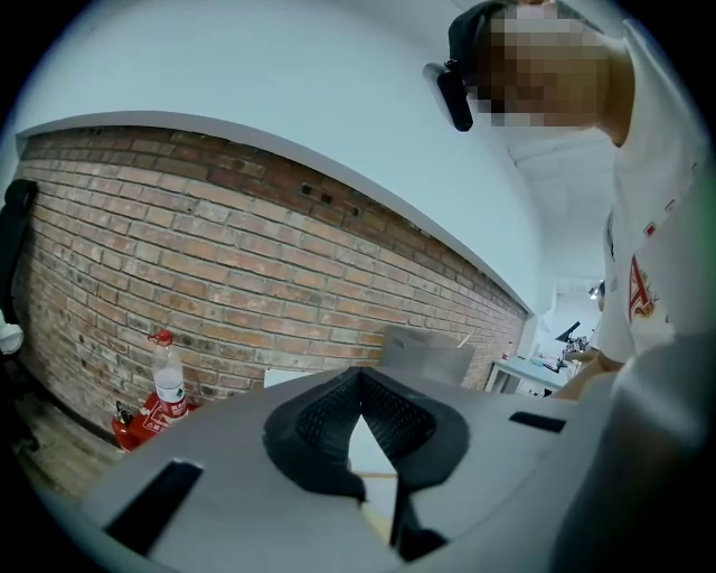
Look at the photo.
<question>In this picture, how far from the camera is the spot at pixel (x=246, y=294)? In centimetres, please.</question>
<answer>47.1 centimeters</answer>
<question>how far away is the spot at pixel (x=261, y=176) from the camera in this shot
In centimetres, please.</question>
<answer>45.0 centimeters</answer>
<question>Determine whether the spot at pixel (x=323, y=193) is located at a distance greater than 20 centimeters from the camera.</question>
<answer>yes</answer>
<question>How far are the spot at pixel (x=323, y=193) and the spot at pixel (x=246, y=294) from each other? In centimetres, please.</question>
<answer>42.8 centimeters</answer>
